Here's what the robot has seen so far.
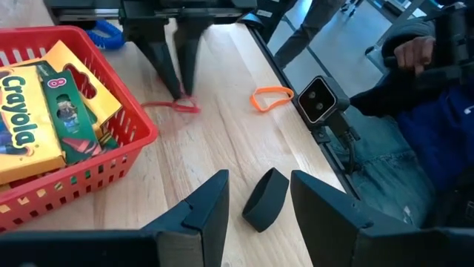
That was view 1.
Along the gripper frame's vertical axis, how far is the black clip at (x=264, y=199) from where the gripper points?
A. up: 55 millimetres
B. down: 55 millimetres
B. down: 55 millimetres

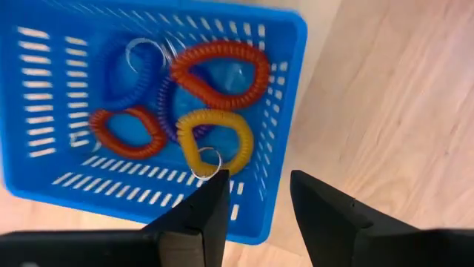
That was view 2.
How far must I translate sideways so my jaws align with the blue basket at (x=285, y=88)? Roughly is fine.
Right: 10 millimetres.

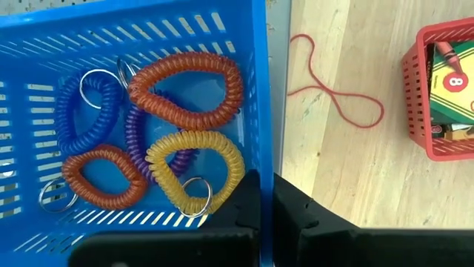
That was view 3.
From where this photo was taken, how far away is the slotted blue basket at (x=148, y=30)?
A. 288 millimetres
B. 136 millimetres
B. 136 millimetres

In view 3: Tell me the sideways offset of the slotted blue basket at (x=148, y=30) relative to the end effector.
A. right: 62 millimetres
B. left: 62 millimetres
B. left: 62 millimetres

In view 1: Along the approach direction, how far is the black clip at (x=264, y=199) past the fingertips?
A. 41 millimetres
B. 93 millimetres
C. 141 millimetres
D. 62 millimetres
D. 62 millimetres

